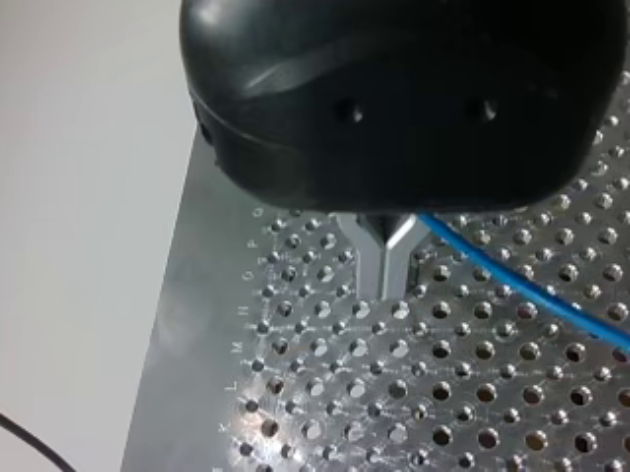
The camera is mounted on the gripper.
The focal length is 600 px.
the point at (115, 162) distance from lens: 39.3 centimetres
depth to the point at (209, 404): 29.6 centimetres
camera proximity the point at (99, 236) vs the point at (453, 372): the point at (453, 372)
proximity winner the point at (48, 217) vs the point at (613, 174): the point at (613, 174)
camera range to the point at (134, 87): 42.8 centimetres
